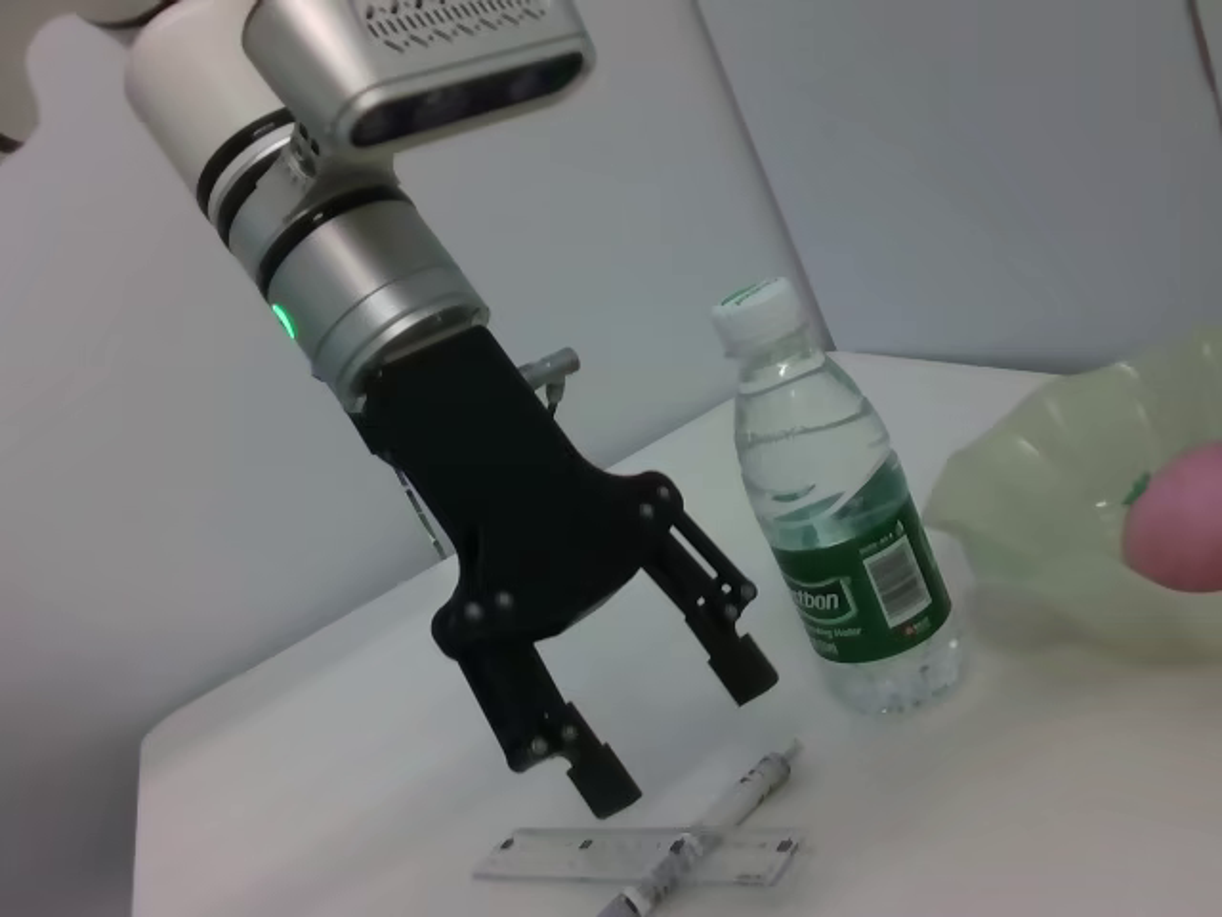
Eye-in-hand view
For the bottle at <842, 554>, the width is 6 cm.
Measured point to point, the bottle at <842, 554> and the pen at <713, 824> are 11 cm apart.
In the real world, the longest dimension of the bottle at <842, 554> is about 18 cm.
